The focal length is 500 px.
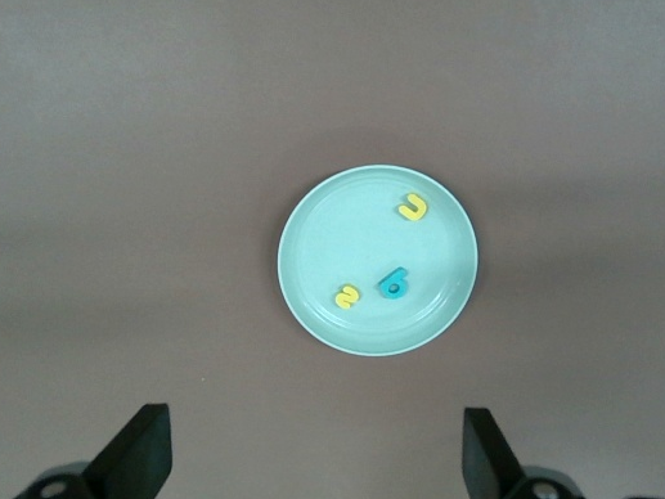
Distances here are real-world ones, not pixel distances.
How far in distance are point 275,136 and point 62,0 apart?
0.22 metres

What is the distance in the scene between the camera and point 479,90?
0.47 meters

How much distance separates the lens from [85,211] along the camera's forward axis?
0.50m

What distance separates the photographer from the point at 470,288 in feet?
1.63

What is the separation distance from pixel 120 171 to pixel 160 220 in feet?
0.20

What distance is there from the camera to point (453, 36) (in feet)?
1.48

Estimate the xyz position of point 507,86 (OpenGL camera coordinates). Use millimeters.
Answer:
(167, 156, -464)

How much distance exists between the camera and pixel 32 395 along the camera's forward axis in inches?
22.09

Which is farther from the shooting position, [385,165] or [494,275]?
[494,275]

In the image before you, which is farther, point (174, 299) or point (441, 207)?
point (174, 299)

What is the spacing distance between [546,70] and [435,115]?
0.11 meters

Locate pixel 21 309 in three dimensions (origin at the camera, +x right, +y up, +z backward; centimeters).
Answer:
(-32.5, -6.2, -53.2)

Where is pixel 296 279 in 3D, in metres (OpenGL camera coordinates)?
(-0.036, -0.030, -0.509)

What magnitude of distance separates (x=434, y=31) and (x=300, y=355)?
0.35 meters

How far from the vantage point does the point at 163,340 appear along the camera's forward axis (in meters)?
0.54

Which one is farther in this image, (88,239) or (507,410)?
(507,410)

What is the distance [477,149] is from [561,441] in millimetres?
361

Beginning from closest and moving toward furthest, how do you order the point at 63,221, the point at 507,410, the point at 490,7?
the point at 490,7
the point at 63,221
the point at 507,410

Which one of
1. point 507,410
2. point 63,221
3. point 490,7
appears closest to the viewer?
point 490,7

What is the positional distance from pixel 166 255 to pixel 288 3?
271mm

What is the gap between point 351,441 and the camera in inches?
22.73

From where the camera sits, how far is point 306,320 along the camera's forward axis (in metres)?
0.51

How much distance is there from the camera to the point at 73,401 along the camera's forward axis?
1.849ft
